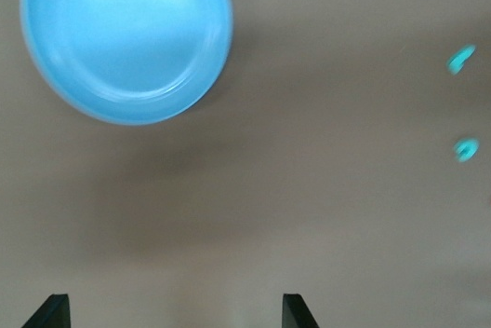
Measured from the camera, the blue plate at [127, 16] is 36.0 cm away.
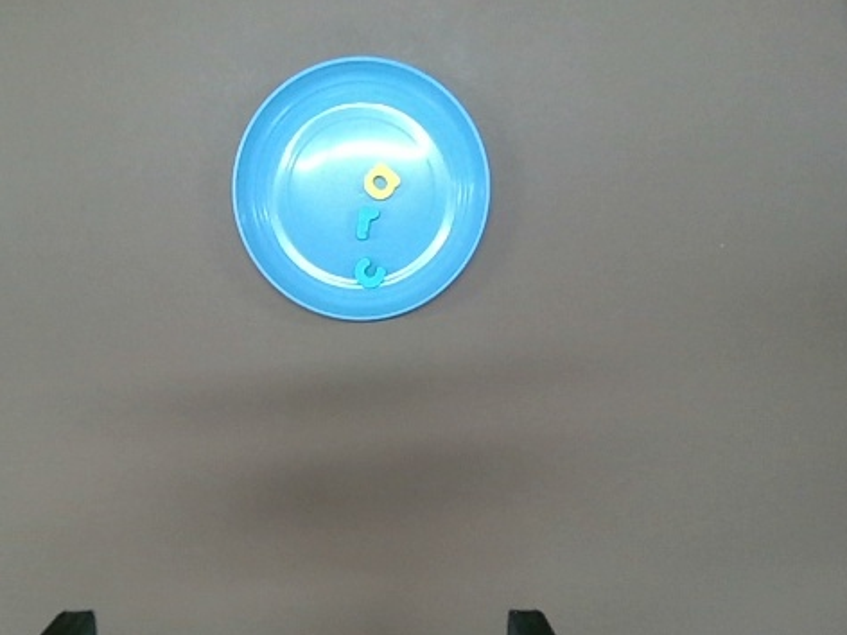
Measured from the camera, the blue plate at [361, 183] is 55.2 cm away.
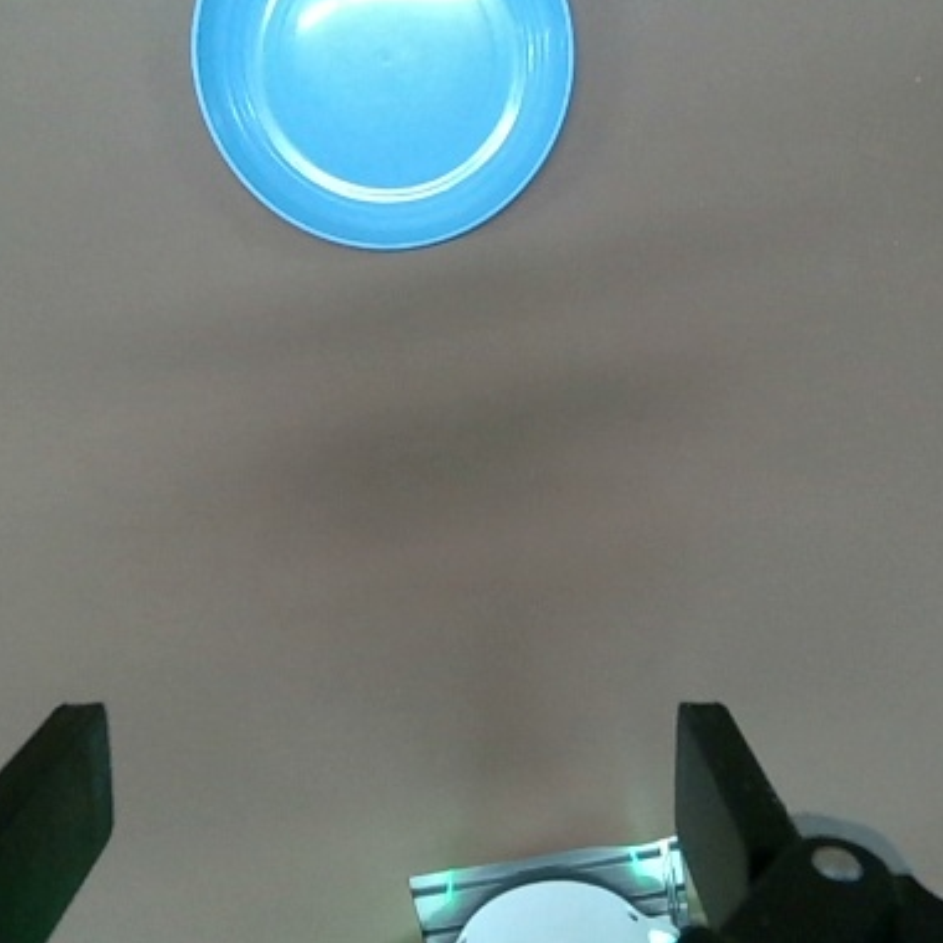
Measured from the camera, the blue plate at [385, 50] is 51.5 cm away.
